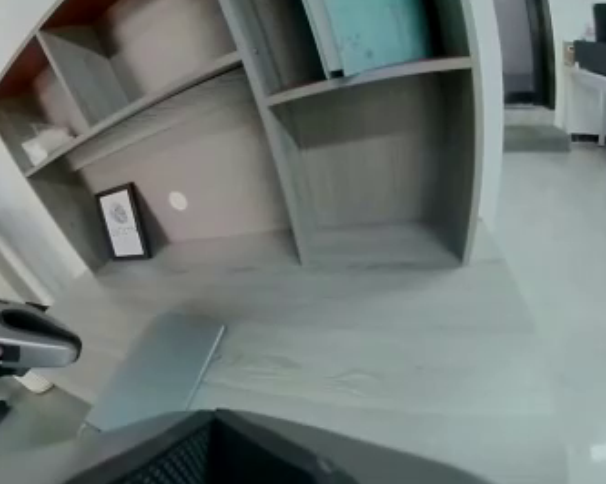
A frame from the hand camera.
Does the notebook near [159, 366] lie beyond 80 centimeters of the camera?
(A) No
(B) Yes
A
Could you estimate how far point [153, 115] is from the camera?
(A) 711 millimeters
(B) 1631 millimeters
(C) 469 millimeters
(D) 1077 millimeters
C
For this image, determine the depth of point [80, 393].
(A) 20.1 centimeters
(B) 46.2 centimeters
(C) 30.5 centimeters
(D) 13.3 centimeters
C
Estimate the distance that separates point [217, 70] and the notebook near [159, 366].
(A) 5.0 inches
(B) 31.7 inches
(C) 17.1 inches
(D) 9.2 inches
C
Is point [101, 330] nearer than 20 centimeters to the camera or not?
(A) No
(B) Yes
A
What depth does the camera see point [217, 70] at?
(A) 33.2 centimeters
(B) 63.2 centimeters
A
